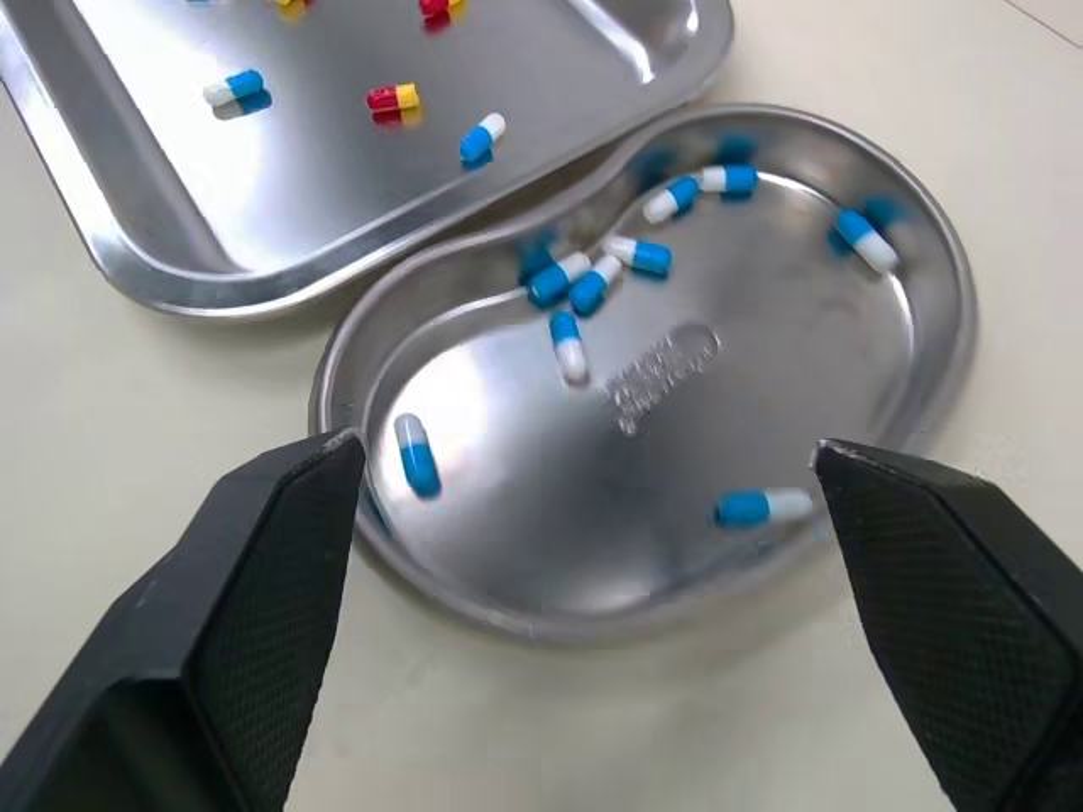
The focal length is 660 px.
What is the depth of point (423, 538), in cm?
16.3
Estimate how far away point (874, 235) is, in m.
0.194
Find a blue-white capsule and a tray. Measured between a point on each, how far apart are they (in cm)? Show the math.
Blue-white capsule: pixel (418, 464), depth ≈ 16.7 cm
Tray: pixel (569, 532), depth ≈ 16.6 cm
Gap in the image plane ≈ 4.1 cm
Depth gap = 16.7 - 16.6 = 0.1 cm
Total distance = sqrt(gap in the image plane^2 + depth gap^2) = sqrt(4.1^2 + 0.1^2) = 4.1 cm
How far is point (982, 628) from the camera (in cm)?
6.6
